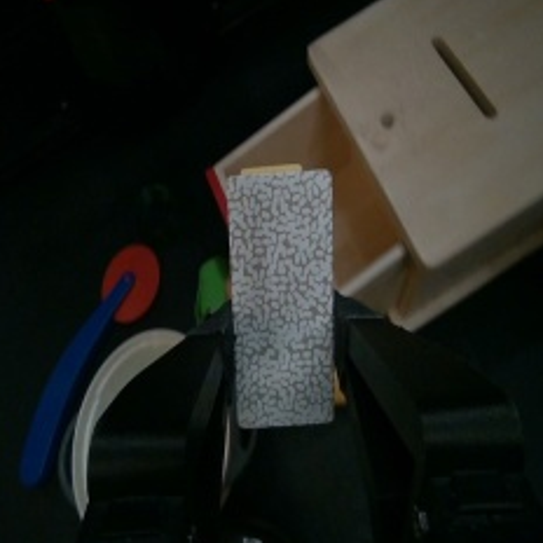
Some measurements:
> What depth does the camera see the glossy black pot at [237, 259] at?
I can't see the glossy black pot here.
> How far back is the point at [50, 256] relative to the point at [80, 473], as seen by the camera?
4.8 in.
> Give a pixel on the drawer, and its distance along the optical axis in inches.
[443, 118], 9.0 in
